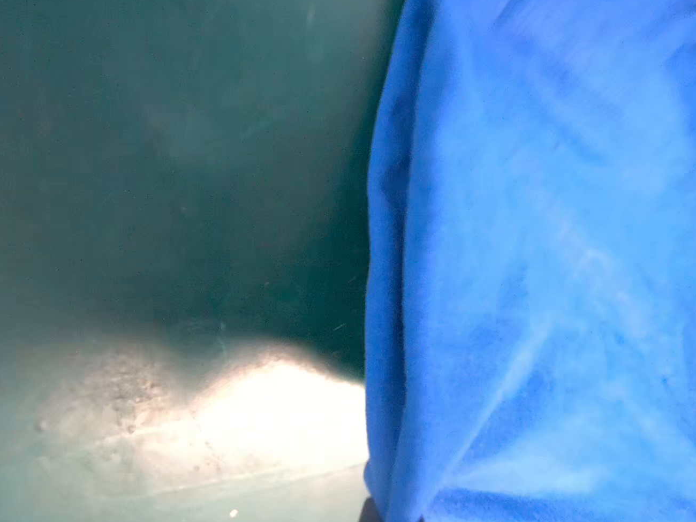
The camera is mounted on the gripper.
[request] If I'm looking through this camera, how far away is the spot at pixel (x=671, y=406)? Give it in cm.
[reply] Depth: 14.6 centimeters.
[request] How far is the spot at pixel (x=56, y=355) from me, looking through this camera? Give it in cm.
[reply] Looks like 12.2 centimeters.
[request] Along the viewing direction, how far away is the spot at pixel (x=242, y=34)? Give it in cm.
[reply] It's roughly 11.9 centimeters from the lens.
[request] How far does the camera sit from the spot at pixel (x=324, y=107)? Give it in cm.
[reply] Roughly 13.0 centimeters.
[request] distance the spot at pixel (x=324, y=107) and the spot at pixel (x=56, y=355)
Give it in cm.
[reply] Looks like 11.3 centimeters.
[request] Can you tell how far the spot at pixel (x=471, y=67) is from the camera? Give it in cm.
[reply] The camera is 11.9 centimeters from the spot at pixel (x=471, y=67).
